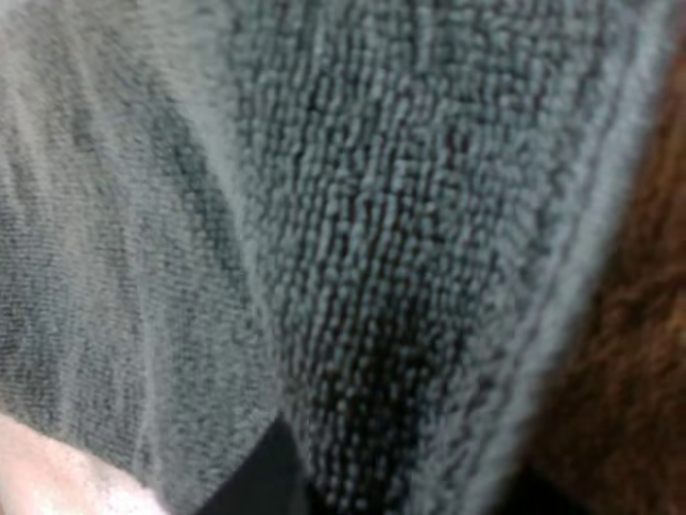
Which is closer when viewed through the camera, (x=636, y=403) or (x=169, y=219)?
(x=636, y=403)

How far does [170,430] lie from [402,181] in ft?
0.38

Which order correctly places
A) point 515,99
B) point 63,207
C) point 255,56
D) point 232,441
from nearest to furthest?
1. point 515,99
2. point 255,56
3. point 232,441
4. point 63,207

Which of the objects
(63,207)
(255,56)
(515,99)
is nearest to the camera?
(515,99)

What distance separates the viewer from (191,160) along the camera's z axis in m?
0.16

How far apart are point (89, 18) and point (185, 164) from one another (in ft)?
0.14

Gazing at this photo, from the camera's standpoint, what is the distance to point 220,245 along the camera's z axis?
16.5 centimetres

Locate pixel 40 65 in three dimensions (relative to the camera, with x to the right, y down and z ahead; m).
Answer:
(-0.089, -0.058, 0.188)

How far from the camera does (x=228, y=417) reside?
0.17 meters

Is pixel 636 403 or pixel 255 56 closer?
pixel 636 403

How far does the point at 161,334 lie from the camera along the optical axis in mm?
184

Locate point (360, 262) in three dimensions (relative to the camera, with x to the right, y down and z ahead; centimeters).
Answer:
(0.2, -0.1, 11.2)

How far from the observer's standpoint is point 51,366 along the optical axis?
8.62 inches

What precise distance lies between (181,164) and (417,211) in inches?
3.25

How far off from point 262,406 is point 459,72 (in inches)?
3.72

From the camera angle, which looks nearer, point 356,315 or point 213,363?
point 356,315

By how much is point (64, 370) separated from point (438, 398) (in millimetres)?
158

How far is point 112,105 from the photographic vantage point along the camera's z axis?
0.18 m

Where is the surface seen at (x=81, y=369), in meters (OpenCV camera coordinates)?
(-0.087, 0.033, 0.213)

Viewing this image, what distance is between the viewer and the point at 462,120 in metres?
0.10

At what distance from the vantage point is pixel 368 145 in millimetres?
111

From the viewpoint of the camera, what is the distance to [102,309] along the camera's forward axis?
0.20 m
